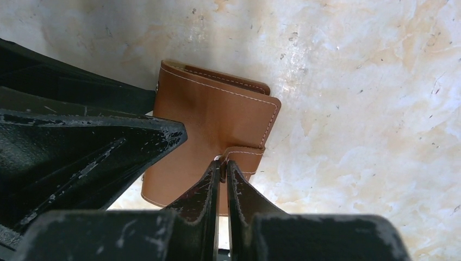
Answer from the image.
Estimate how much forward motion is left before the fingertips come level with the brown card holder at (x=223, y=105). For the fingertips to be even with the brown card holder at (x=223, y=105), the arm must advance 2.4 centimetres.
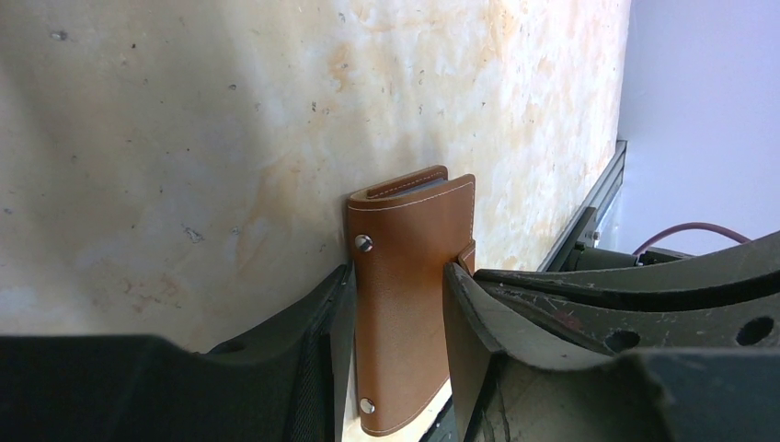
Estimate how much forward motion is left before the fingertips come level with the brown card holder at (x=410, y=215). For the fingertips to be even with the brown card holder at (x=410, y=215), the arm must advance 1.8 centimetres.
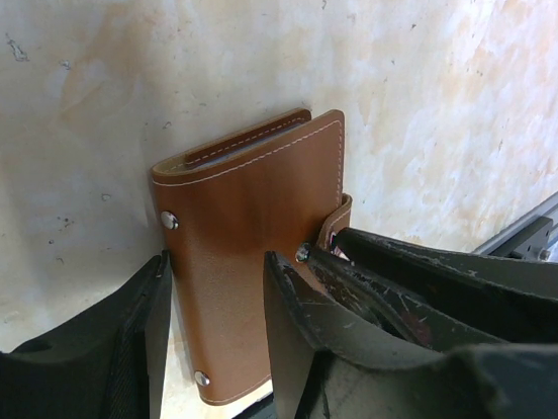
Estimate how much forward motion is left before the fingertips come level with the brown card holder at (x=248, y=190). For the fingertips to be even with the brown card holder at (x=248, y=190), the arm must advance 1.6 centimetres.
